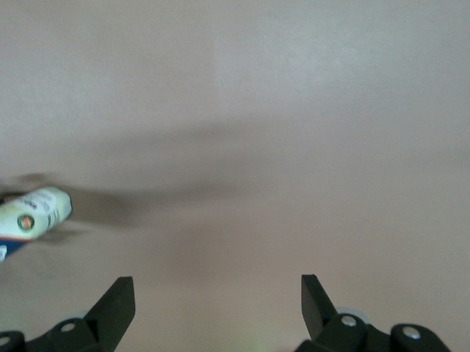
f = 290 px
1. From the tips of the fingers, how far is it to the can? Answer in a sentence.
The can lies roughly 44.4 centimeters from the fingertips.
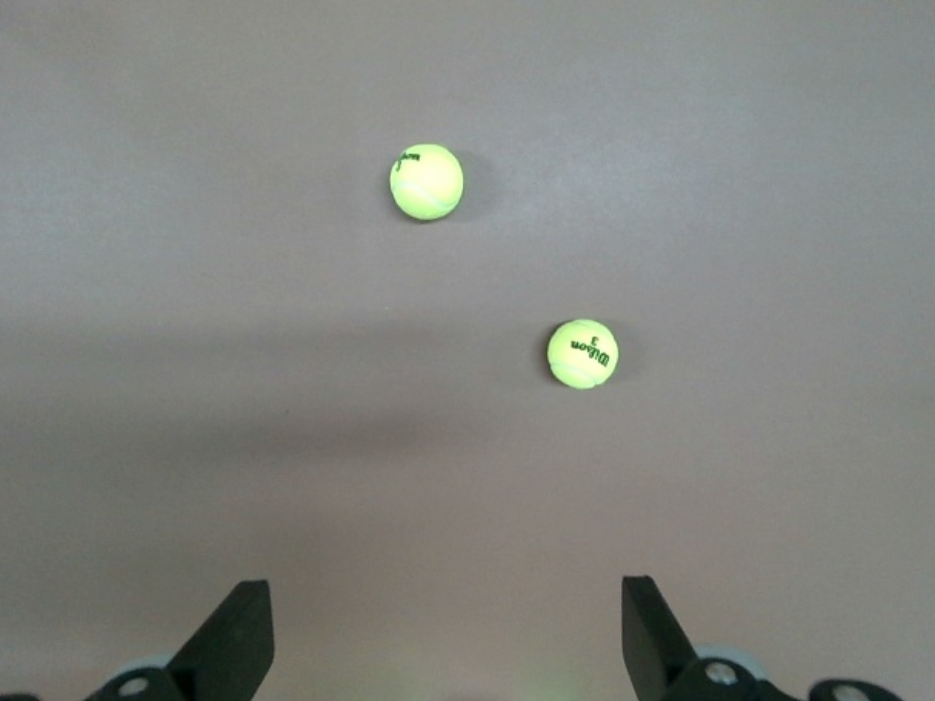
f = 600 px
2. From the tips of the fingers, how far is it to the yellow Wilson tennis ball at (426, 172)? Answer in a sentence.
The yellow Wilson tennis ball at (426, 172) lies roughly 43.5 centimeters from the fingertips.
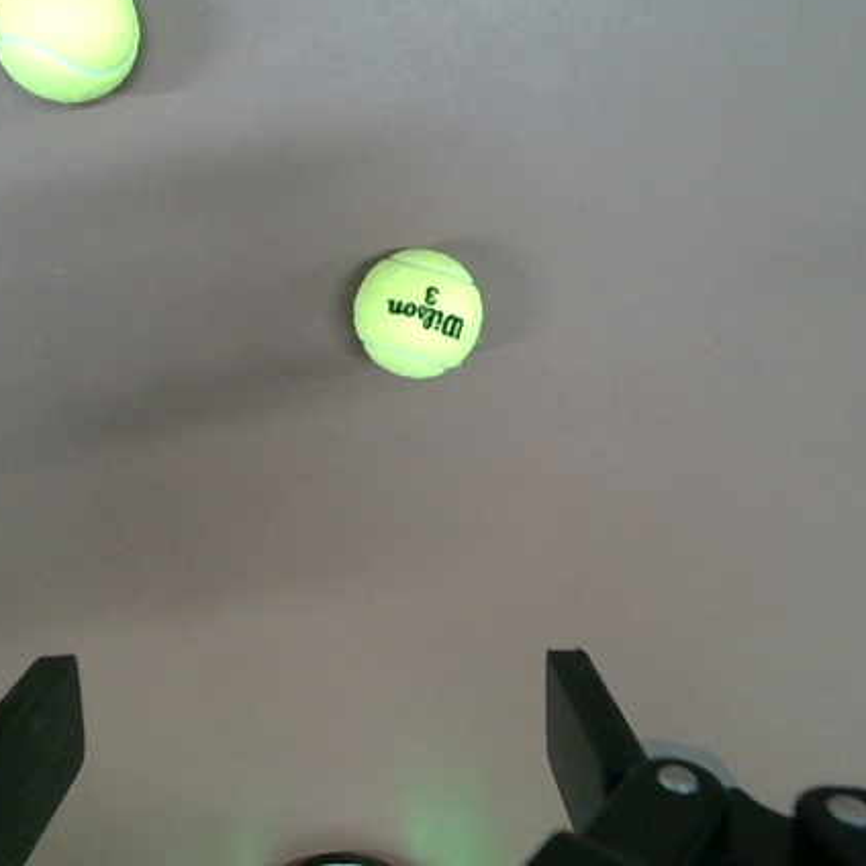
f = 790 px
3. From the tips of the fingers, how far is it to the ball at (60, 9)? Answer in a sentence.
The ball at (60, 9) lies roughly 30.9 centimeters from the fingertips.
